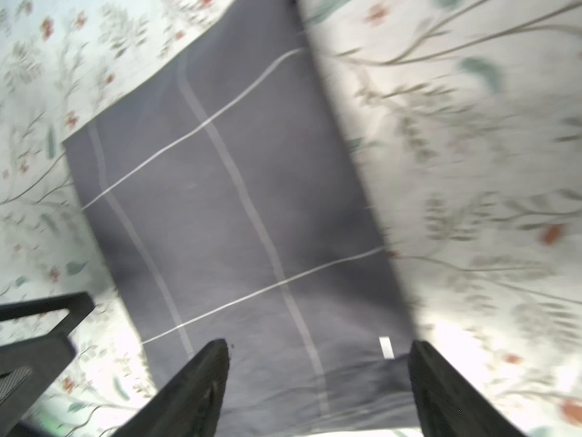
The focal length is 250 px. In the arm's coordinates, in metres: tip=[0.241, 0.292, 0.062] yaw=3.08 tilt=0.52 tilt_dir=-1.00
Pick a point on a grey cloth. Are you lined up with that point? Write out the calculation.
Grey cloth: at (218, 185)
Spot straight below the gripper: (350, 306)
Offset right in the image: about -0.073 m
Offset up in the image: about 0.064 m
Image right, in the arm's axes = (cos(yaw), sin(yaw)) = (cos(3.08), sin(3.08)) = (-0.998, 0.062)
Image up, in the arm's axes = (-sin(yaw), cos(yaw)) = (-0.062, -0.998)
Move = offset right * image right + offset up * image up = -0.073 * (-0.998, 0.062) + 0.064 * (-0.062, -0.998) = (0.069, -0.068) m
New position = tip + move = (0.241, 0.292) + (0.069, -0.068) = (0.310, 0.224) m
Distance to move = sqrt(0.069^2 + (-0.068)^2) = 0.097 m
Lined up (within 0.02 m)? 0.097 >= 0.02, so no
